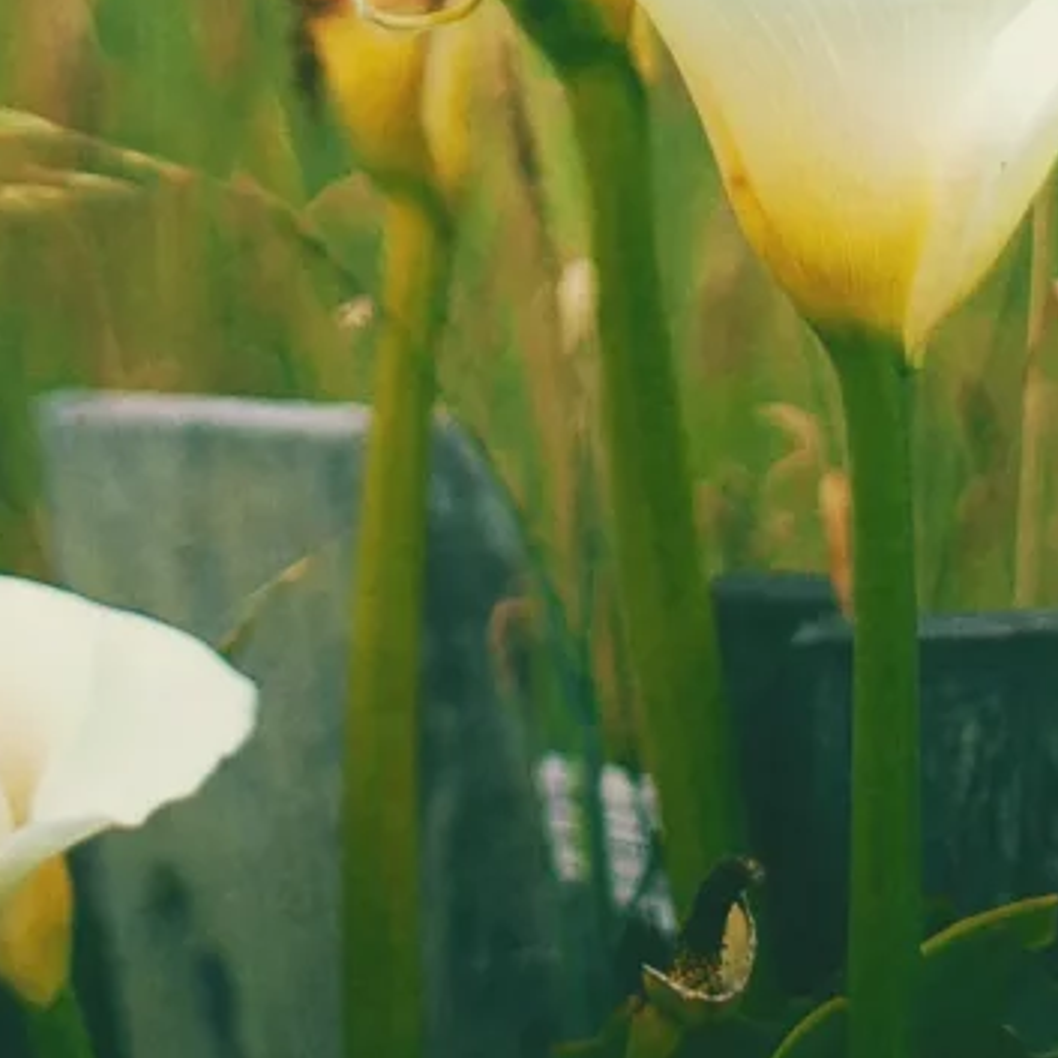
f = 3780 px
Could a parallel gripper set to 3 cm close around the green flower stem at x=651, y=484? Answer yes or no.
Yes
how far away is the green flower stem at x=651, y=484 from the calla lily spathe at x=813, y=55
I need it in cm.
11.9
